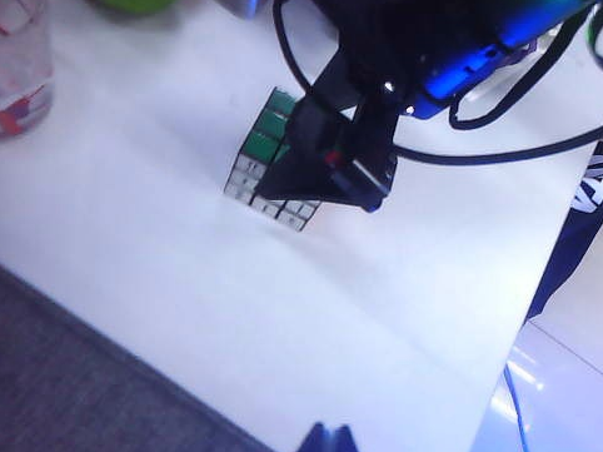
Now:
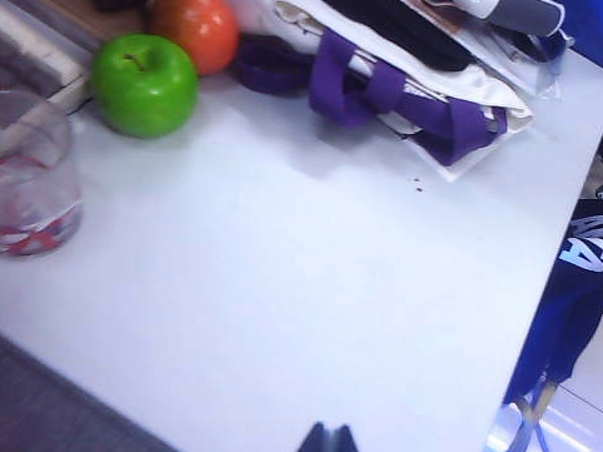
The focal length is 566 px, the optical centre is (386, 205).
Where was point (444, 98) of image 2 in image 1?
hidden
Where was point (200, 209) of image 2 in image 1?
[193, 105]
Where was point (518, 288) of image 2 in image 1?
[536, 224]
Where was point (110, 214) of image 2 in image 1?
[86, 101]
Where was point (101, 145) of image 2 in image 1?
[76, 17]
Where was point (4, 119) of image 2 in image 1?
out of view
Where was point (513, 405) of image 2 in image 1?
hidden
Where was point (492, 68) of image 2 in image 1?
out of view
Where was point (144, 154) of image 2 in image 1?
[126, 33]
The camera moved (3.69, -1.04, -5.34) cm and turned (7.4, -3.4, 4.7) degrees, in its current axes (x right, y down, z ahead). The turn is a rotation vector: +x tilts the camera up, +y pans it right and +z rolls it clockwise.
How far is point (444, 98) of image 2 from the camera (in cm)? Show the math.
In image 1: hidden, so can't triangulate
Depth ≈ 55.2 cm
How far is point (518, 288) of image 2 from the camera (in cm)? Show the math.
In image 1: (536, 224)
Lens distortion: small
With the camera's turn undone = (536, 224) rotated by (-7.4, 3.4, -4.7) degrees = (579, 285)
Disparity in x = 579 - 518 = 61 px
Pixels from centre = 579 - 386 = 193 px
Depth = (focal length * move right - pixels from centre * move ahead) / disparity = (566 * 3.69 - 193 * (-5.34)) / 61 = (2088.54 - (-1030.62)) / 61 = 3119.16 / 61 = 51.1 cm
